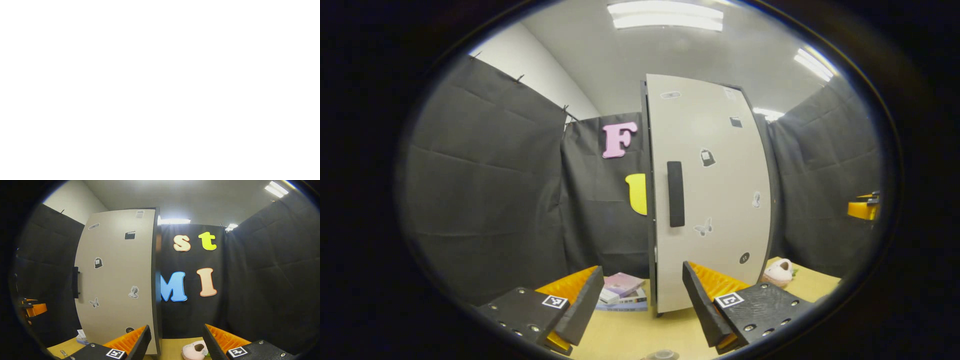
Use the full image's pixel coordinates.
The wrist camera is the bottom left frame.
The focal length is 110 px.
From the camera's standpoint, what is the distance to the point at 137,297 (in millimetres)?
375

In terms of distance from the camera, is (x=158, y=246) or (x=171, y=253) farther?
(x=171, y=253)

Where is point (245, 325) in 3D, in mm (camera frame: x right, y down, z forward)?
(637, 476, 527)

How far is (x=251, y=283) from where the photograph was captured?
0.619 metres

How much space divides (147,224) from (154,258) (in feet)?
0.568

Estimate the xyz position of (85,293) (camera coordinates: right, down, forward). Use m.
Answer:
(-0.293, 0.092, 0.340)

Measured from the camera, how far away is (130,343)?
92 mm

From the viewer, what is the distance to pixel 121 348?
0.254 ft

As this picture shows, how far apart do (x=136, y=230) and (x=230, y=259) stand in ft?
3.149

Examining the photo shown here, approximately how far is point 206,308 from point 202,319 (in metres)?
0.119

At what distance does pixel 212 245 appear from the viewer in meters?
1.075

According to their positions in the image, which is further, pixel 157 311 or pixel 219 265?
pixel 219 265

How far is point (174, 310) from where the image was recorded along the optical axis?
86.6cm

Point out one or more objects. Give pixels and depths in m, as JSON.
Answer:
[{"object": "pink plush slipper", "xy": [194, 352], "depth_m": 0.366}, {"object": "cabinet door", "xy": [117, 282], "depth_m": 0.375}]

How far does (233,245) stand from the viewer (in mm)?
918

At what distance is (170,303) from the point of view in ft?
2.923

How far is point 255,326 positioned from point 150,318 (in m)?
0.748

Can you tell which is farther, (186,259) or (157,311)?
(186,259)
